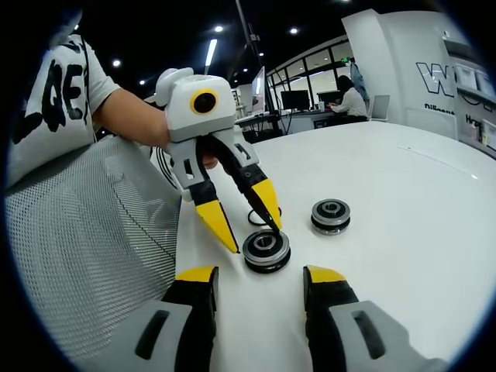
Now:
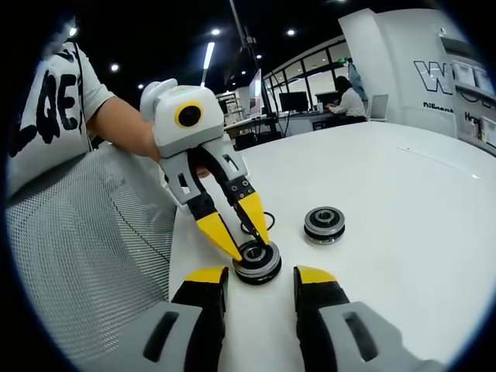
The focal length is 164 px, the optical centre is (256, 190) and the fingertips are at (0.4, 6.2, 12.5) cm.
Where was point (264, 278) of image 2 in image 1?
[273, 266]
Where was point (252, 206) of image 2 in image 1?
[265, 192]
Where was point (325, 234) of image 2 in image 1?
[331, 224]
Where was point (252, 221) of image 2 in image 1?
[266, 206]
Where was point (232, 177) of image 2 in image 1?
[245, 165]
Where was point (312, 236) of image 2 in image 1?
[319, 226]
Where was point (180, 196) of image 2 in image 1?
[184, 181]
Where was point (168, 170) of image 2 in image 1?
[176, 154]
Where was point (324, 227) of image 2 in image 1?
[330, 217]
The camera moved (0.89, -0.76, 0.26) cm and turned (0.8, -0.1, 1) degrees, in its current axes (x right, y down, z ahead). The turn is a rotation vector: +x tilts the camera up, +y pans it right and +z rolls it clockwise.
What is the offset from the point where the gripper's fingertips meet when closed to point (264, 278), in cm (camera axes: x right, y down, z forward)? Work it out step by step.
Same point in image 1: (273, 266)
Lens distortion: small
With the camera's turn undone = (273, 266) rotated by (-0.8, 0.1, -1) degrees = (275, 269)
Shift in x = 275 - 264 = 11 px
Pixels from centre = 275 - 256 = 19 px
Depth = (focal length * move right - pixels from centre * move ahead) / shift = (164 * 0.89 - 19 * 0.26) / 11 = (145.96 - 4.94) / 11 = 141.02 / 11 = 12.8 cm
Right of the camera ~ 0.7 cm
Down from the camera ~ 7.6 cm
Offset = (right, down, depth) - fingertips = (0.7, 7.6, 12.8) - (0.4, 6.2, 12.5) = (0.3, 1.4, 0.3) cm
Between the fingers? maybe
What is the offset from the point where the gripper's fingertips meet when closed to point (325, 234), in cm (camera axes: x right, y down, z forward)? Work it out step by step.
Same point in image 1: (331, 224)
Lens distortion: small
With the camera's turn undone = (331, 224) rotated by (-0.8, 0.1, -1) degrees = (332, 225)
Shift in y = 225 - 234 = -9 px, too small to triangulate
Depth ~ 14.1 cm
Right of the camera ~ 6.5 cm
Down from the camera ~ 4.1 cm
Offset = (right, down, depth) - fingertips = (6.5, 4.1, 14.1) - (0.4, 6.2, 12.5) = (6.1, -2.1, 1.6) cm
Between the fingers? no
